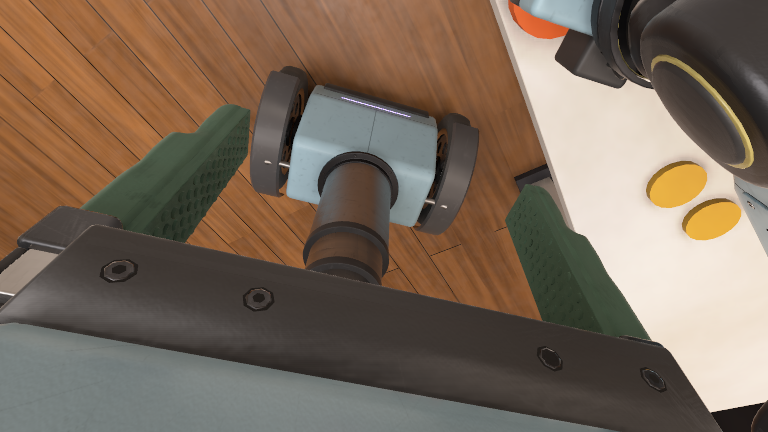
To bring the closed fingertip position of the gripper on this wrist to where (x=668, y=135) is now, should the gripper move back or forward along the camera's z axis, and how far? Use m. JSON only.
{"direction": "forward", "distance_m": 0.229}

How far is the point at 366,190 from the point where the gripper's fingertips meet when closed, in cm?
62.0

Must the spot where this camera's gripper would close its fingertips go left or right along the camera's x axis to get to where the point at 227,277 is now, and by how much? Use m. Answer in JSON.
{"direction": "left", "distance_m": 0.027}

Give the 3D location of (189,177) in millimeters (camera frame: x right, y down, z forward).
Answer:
(-51, -10, 98)

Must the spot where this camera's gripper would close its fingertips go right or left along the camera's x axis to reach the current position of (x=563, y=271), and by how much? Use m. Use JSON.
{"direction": "right", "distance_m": 0.054}

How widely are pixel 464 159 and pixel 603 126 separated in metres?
0.547

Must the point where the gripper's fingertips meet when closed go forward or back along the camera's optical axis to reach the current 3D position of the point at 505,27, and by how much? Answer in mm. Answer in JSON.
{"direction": "forward", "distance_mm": 176}

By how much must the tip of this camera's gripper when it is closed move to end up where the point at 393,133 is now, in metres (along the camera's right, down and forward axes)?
(0.022, -0.187, 0.781)

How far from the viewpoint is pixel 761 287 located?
0.502 meters

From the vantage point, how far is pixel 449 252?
1520 millimetres

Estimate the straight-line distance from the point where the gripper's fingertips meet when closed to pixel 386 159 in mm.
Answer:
739

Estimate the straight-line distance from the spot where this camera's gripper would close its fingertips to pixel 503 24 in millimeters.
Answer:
253

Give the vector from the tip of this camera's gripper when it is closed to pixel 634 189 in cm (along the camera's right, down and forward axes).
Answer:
(27.9, -1.1, 26.8)

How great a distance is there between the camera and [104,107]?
1205 millimetres

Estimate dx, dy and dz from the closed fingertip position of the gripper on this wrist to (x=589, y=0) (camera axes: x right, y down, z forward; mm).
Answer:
(98, -85, 29)

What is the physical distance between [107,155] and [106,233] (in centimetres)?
156.7

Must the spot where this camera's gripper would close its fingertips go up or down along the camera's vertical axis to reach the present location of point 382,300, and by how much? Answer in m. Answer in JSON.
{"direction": "down", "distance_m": 0.034}

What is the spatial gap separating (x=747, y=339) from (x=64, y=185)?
1949 millimetres

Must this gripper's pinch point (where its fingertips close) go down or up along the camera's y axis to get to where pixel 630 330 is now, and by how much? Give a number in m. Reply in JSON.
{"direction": "down", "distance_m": 0.048}

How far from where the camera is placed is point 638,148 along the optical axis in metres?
0.390
